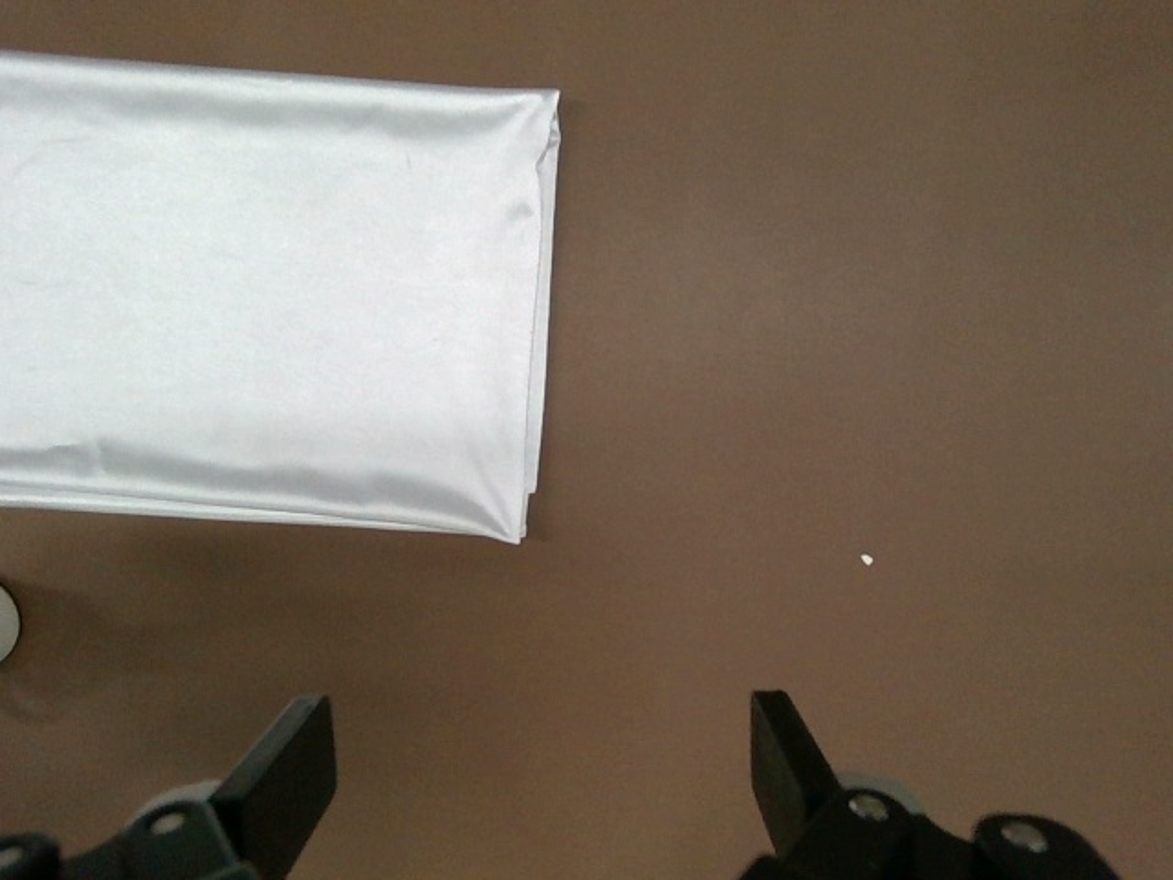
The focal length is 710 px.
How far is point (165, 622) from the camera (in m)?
0.598
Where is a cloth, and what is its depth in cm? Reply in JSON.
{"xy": [275, 279], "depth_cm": 56.0}
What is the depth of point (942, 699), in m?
0.607
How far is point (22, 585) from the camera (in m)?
0.593
